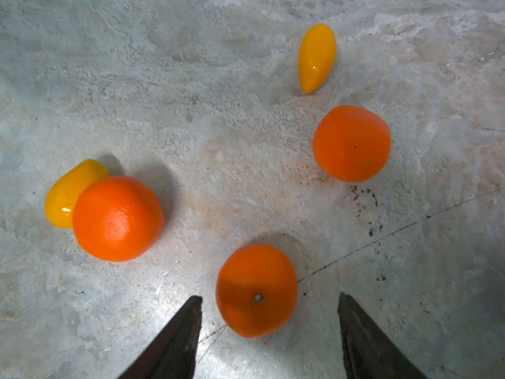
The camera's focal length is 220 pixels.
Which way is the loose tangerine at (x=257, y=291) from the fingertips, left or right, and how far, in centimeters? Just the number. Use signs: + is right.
-0.4

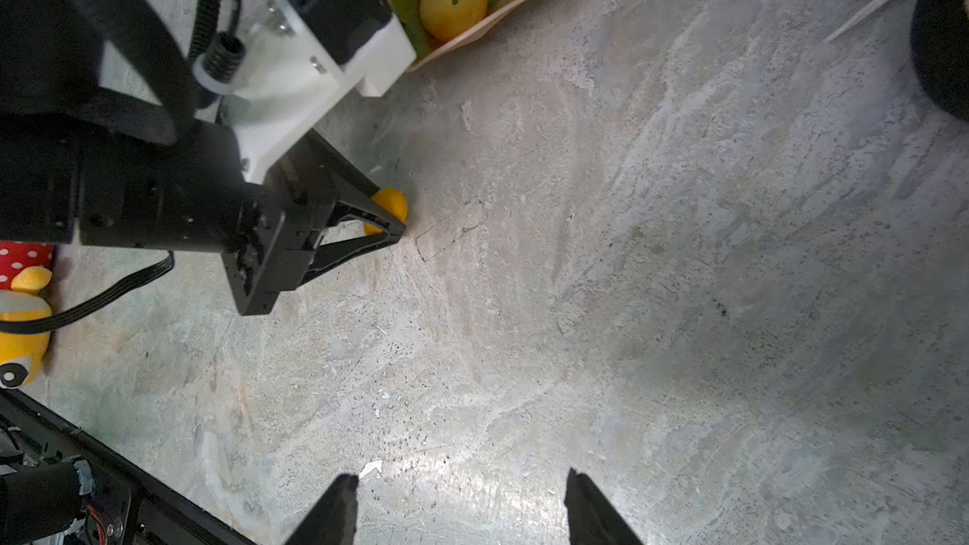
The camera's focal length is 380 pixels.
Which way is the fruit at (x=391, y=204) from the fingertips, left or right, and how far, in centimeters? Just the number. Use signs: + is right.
-4.4

